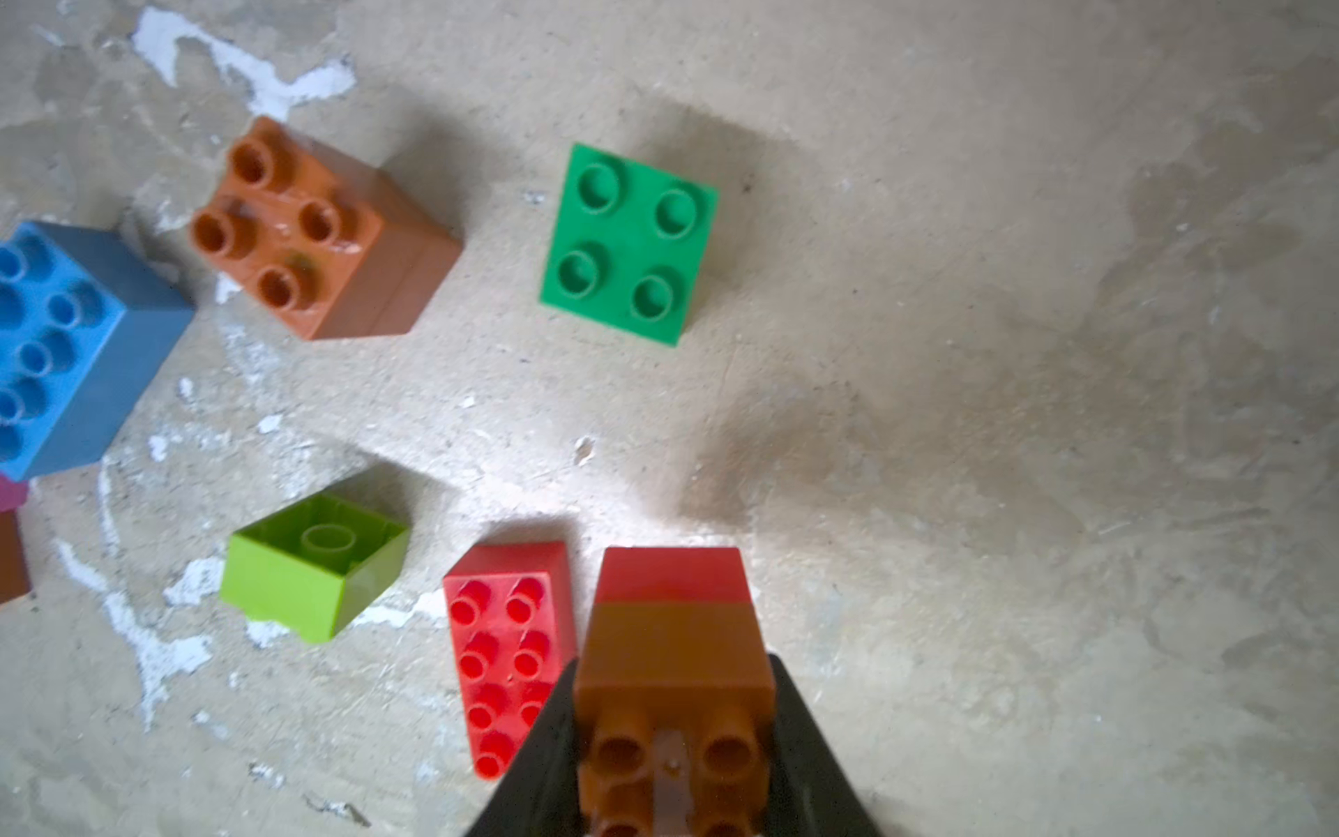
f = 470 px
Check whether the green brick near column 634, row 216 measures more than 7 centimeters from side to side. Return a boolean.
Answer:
false
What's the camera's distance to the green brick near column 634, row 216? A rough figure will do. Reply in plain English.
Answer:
The green brick near column 634, row 216 has a depth from the camera of 10 centimeters.
